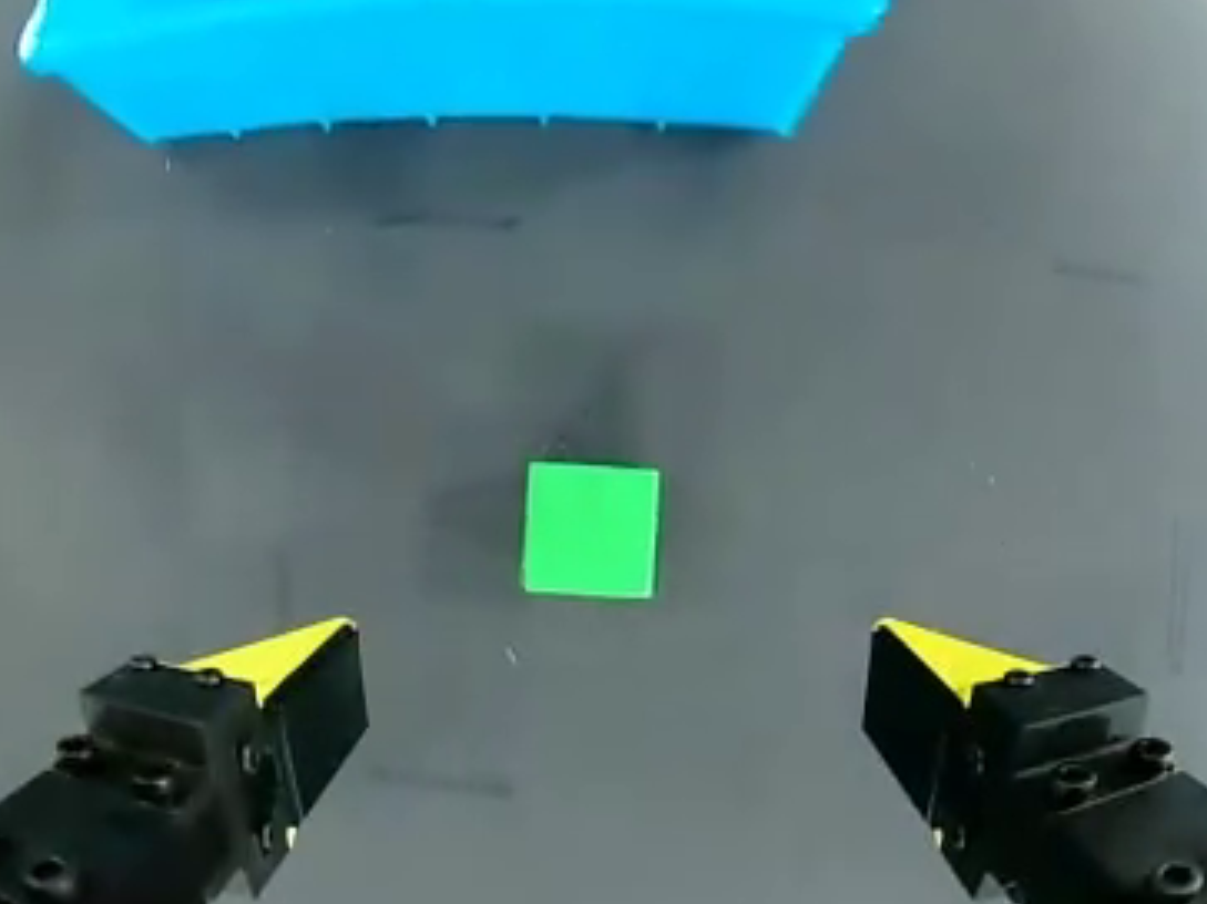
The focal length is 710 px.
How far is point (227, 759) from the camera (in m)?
0.057
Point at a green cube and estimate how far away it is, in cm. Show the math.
Location: (586, 510)
Opposite edges: (527, 527), (657, 535)
Span in pixels = sqrt((657 - 527)**2 + (535 - 527)**2) = 130 px
Actual span ~ 2.8 cm
Depth = focal length * actual span / span in pixels = 710 * 2.8 / 130 = 15.3 cm
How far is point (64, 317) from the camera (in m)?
0.175
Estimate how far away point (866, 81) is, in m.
0.200
